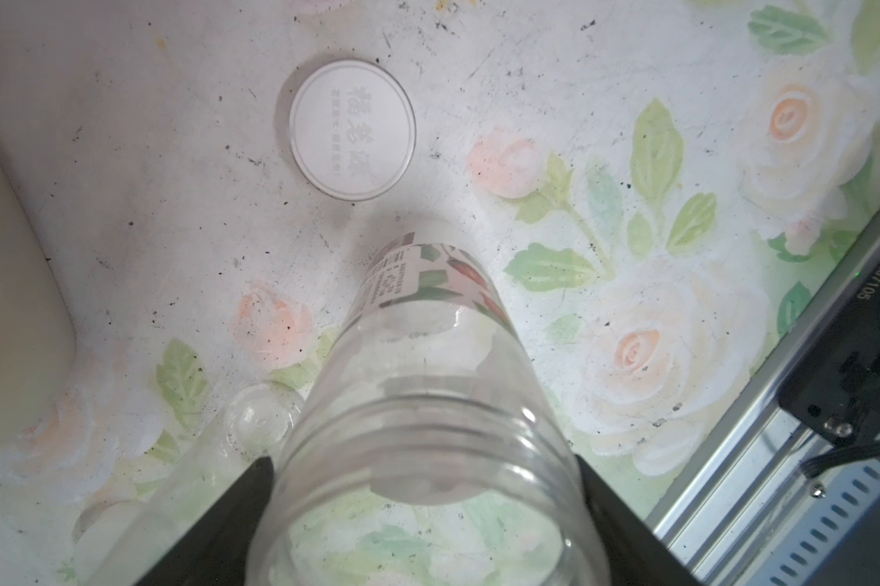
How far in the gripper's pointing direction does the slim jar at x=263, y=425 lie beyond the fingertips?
about 10.4 cm
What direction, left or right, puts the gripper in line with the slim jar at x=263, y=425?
left
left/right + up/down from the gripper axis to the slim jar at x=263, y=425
left by 9.7 cm / down by 9.8 cm
